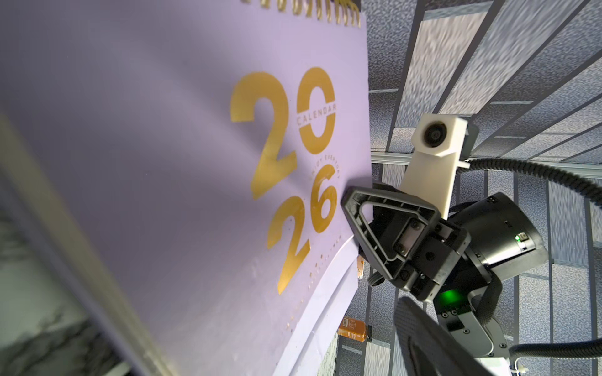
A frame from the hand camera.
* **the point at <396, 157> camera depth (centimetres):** 82.8
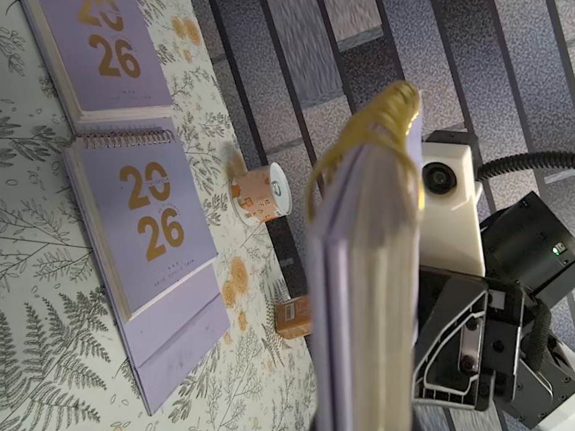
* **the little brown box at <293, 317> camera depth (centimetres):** 62.6
